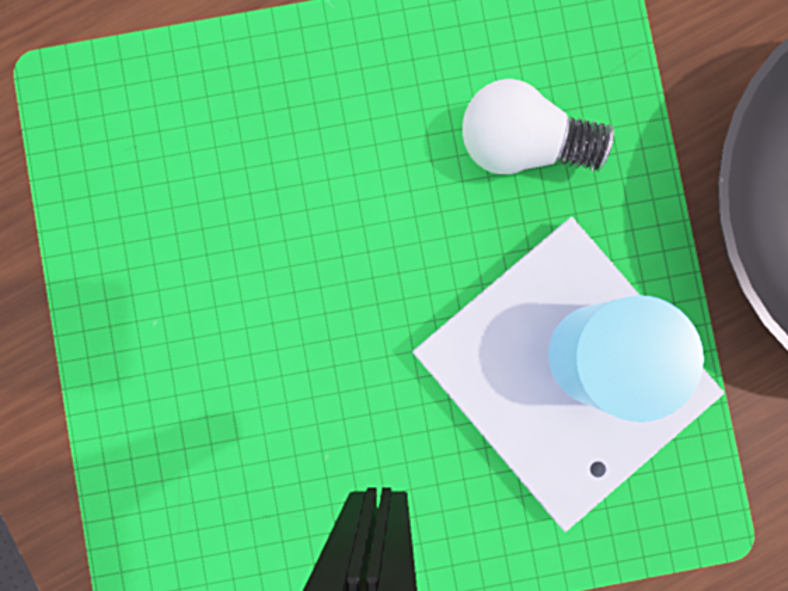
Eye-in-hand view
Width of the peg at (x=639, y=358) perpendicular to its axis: 0.04 m
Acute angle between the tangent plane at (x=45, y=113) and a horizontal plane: 0°
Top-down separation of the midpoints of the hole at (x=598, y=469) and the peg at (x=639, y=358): 0.04 m
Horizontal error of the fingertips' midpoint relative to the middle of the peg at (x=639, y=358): 0.07 m
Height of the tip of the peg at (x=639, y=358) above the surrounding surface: 0.04 m
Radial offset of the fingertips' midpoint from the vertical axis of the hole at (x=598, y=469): 0.07 m
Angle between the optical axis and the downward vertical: 8°
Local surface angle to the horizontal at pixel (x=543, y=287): 0°
